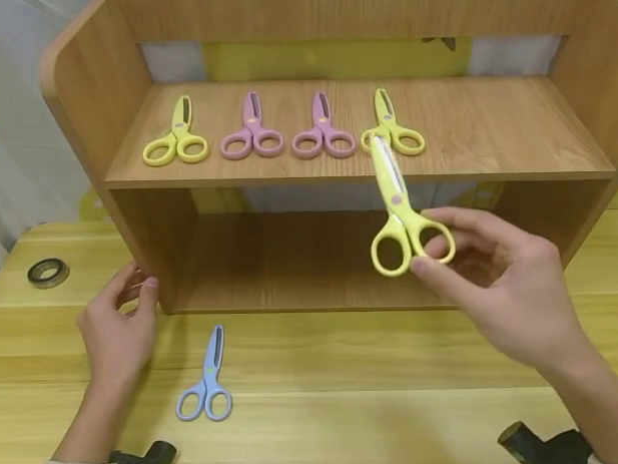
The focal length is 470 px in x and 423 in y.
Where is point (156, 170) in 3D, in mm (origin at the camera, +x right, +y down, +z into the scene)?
(-144, -64, 452)

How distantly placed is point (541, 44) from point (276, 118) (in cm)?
32.1

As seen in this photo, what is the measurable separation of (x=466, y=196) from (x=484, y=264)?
367 millimetres

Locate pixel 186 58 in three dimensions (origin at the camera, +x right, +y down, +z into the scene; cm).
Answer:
(-14.8, -23.3, 57.8)

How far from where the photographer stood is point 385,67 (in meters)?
0.567

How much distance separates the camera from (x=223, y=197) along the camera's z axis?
75.1 cm

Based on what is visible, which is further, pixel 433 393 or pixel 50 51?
pixel 433 393

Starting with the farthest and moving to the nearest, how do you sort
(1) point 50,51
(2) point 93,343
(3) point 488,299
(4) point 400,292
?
(4) point 400,292 → (2) point 93,343 → (1) point 50,51 → (3) point 488,299

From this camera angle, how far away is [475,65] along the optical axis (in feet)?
1.872

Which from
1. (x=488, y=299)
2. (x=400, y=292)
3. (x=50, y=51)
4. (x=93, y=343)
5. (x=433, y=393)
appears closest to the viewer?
(x=488, y=299)

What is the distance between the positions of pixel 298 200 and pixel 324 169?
0.972 ft

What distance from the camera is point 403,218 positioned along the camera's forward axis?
362 mm

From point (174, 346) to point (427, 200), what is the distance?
17.20 inches

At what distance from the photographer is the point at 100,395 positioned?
0.468 meters

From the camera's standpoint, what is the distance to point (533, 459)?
0.354m

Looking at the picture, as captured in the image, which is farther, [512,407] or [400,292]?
[400,292]

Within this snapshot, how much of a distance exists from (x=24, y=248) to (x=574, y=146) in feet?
2.509

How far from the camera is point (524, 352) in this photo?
31.3cm

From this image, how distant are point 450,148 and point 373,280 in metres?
0.263

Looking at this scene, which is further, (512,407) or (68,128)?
(512,407)

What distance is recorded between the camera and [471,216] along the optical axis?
0.343 meters

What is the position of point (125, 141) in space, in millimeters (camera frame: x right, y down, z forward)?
(-186, -102, 486)

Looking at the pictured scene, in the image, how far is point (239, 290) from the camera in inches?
25.75
